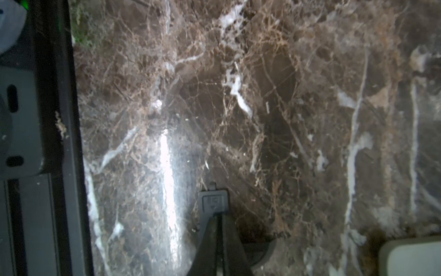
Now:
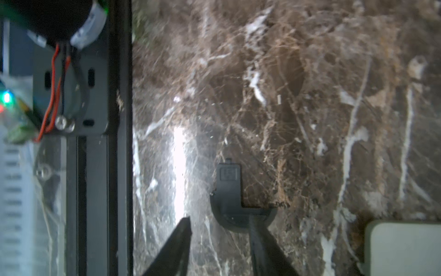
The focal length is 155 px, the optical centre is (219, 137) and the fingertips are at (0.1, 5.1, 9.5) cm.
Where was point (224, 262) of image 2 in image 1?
out of view
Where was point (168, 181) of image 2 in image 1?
[138, 223]
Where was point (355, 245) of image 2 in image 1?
[368, 271]
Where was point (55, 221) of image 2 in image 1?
out of view
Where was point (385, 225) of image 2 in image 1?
[402, 249]
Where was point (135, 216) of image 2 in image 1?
[98, 273]
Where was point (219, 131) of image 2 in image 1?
[197, 153]
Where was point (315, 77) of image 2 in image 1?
[308, 77]
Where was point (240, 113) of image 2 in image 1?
[222, 128]
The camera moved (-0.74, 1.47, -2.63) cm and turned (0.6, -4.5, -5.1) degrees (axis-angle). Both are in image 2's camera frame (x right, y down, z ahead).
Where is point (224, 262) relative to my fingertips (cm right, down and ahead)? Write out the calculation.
In image 1: out of view, so can't triangulate
Depth by eye ≈ 12.9 cm
Right of the camera ≈ 0.4 cm
Down from the camera ≈ 9.7 cm
Offset = (right, down, depth) − fingertips = (0.4, 9.7, 12.9) − (0.1, 5.1, 9.5) = (0.3, 4.6, 3.4) cm
Between the fingers? no
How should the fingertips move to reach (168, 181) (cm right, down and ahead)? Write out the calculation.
In image 1: (138, 223)
Lens distortion: small
With the camera's turn undone = (138, 223) rotated by (-0.6, 4.5, 5.1) degrees = (145, 215)
Parallax in y = 215 − 181 = 34 px
Pixels from centre = 215 − 137 = 78 px
Depth = (focal length × move down − pixels from centre × move ahead) ÷ parallax = (155 × 1.47 − 78 × (-2.63)) ÷ 34 = (227.85 − (-205.14)) ÷ 34 = 432.99 ÷ 34 = 12.7 cm
Right of the camera ≈ -4.2 cm
Down from the camera ≈ 3.4 cm
Offset = (right, down, depth) − fingertips = (-4.2, 3.4, 12.7) − (0.1, 5.1, 9.5) = (-4.3, -1.7, 3.2) cm
Between the fingers? no
